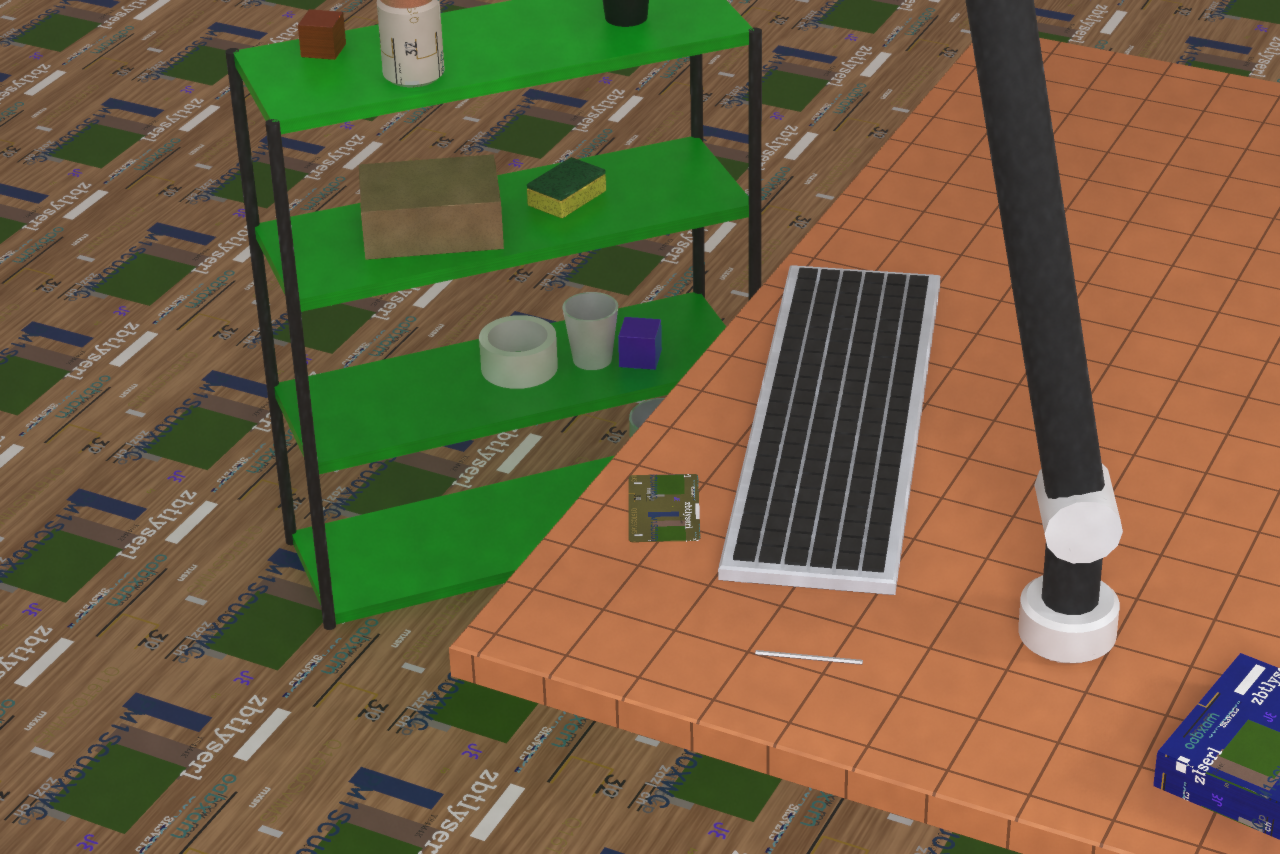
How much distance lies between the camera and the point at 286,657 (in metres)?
3.33

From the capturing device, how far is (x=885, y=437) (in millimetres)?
2079

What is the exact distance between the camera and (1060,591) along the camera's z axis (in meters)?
1.85

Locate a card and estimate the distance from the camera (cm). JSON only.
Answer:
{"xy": [664, 508], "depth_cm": 203.3}

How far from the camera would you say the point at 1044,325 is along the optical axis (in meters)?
1.73

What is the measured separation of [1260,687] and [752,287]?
1.59m

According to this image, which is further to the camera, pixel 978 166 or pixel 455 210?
pixel 455 210

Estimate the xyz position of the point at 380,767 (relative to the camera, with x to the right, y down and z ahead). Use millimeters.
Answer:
(-308, 404, 3155)

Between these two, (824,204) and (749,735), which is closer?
(749,735)

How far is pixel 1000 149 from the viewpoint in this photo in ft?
5.44

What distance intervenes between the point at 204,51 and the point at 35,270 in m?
0.77

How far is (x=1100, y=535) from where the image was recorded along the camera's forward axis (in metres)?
1.81

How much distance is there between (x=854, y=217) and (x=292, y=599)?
4.209 feet

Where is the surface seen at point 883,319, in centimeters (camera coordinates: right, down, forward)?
(20.3, -9.0, 222.0)

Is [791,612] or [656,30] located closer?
[791,612]

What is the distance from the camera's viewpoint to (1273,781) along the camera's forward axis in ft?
5.65

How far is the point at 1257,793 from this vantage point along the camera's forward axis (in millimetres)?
1713

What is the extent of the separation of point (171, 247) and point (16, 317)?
0.29m
